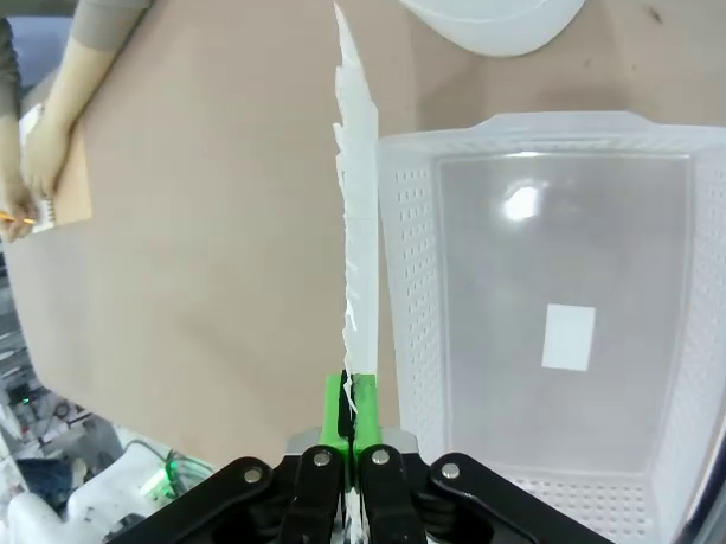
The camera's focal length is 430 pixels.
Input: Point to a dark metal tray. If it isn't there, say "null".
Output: null
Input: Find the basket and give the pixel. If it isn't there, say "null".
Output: <502, 404>
